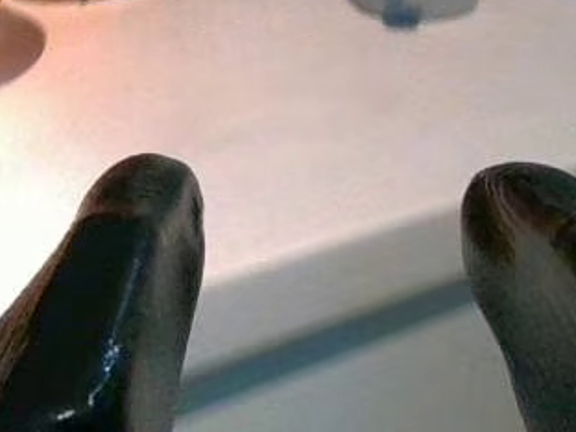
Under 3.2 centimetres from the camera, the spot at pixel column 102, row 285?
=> nope
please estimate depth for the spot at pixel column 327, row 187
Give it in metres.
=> 0.276 metres or so.
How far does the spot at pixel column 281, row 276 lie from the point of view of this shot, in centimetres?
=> Estimated at 24.1 centimetres.
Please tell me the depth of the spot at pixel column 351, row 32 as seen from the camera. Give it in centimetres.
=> Around 41.2 centimetres.
